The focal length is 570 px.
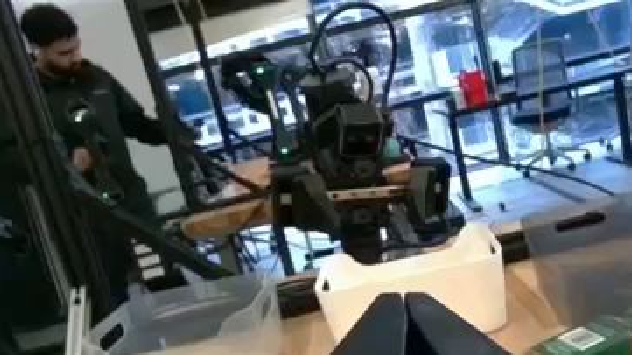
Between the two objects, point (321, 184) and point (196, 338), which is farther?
point (196, 338)

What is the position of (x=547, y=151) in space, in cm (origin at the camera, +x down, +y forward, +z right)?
(-21.9, 464.8, 192.5)

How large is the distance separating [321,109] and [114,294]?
0.38 m

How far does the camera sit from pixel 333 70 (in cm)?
65.4

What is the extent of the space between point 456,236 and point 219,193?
1.50 m

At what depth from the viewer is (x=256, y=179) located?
6.847 ft

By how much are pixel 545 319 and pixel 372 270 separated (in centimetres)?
21.3

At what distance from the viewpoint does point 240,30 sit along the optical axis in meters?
5.02

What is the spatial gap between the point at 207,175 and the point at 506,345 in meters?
1.65

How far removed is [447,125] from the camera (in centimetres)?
466.9

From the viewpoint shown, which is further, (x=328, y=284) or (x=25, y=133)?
(x=25, y=133)

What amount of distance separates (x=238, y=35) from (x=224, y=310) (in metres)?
4.55

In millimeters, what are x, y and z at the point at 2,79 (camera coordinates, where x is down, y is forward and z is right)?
(-115, 718, -371)

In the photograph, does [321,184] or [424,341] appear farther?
[321,184]

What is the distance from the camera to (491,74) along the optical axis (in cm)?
470.5

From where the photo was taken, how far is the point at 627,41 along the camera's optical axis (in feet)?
14.71

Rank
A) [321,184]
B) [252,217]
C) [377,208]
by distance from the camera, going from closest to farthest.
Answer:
[321,184] < [377,208] < [252,217]

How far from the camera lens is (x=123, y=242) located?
31.09 inches

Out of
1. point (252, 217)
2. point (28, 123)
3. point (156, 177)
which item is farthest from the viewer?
point (156, 177)

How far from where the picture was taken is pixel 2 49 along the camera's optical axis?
71.4 cm

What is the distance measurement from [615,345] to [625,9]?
486.4cm

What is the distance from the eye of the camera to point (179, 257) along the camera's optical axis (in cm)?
74.2

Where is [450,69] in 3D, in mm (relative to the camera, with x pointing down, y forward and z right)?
(-896, 4768, 1128)
